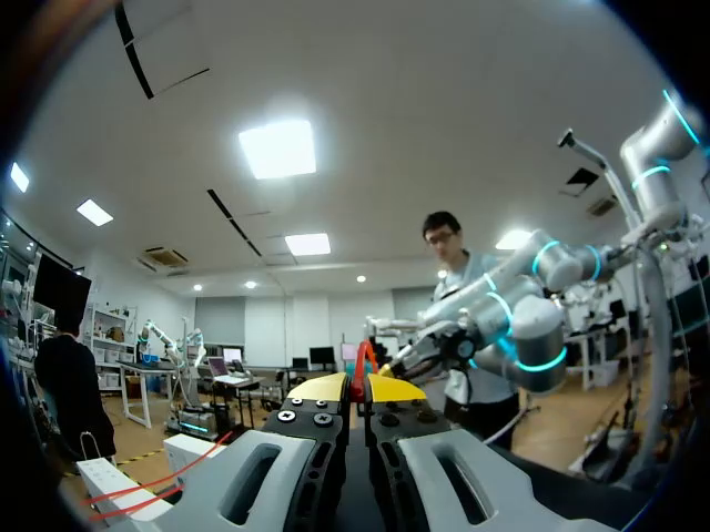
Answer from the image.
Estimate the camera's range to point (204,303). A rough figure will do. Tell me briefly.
Depth: 5.0m.
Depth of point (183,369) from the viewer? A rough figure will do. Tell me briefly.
About 2.1m from the camera.
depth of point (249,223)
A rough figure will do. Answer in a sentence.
Its depth is about 2.7m.
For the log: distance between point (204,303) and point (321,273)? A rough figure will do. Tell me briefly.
About 3.4m.
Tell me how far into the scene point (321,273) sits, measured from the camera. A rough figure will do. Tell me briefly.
Maybe 4.2m.
